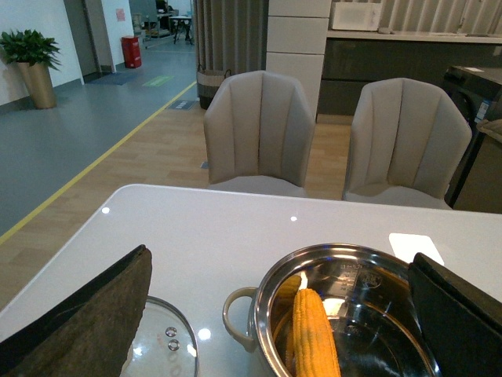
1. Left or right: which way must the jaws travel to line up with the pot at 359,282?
Confirmed: right.
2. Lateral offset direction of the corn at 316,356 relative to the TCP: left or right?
The corn at 316,356? right.
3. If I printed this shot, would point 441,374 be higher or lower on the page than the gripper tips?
In the shot, point 441,374 appears lower than the gripper tips.
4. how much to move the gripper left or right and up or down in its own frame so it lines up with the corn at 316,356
It's 5.6 centimetres right and 22.3 centimetres down in the gripper's frame.
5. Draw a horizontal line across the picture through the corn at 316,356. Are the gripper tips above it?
Yes.
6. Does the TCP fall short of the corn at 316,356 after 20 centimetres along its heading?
No.
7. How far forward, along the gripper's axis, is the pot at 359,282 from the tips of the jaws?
21.9 centimetres along the approach axis.
